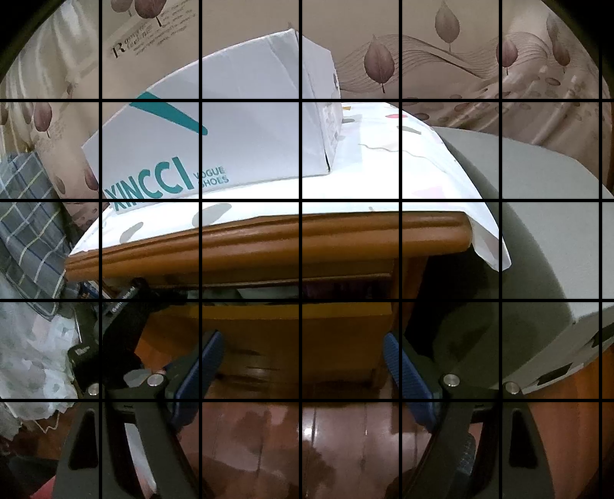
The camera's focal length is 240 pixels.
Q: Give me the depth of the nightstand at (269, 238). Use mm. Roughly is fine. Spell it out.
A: one hundred forty-three millimetres
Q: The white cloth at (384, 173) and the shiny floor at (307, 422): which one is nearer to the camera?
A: the white cloth
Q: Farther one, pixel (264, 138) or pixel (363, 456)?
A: pixel (363, 456)
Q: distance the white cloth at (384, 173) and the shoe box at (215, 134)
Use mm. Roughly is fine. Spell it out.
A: one hundred twenty-eight millimetres
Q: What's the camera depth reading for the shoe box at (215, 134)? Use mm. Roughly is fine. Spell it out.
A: one hundred forty-nine millimetres
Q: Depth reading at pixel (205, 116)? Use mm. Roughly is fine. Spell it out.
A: one hundred thirty-seven millimetres
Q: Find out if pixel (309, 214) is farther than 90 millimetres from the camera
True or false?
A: true
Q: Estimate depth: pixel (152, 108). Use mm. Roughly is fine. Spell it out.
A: one hundred twenty-eight millimetres
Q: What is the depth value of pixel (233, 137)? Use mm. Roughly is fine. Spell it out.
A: one hundred fifty millimetres
